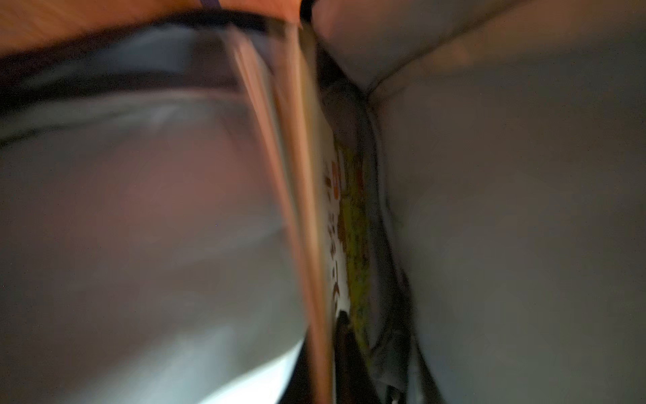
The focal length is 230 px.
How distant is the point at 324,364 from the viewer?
0.218 ft

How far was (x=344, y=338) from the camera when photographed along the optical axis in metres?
0.075

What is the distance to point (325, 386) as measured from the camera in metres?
0.060
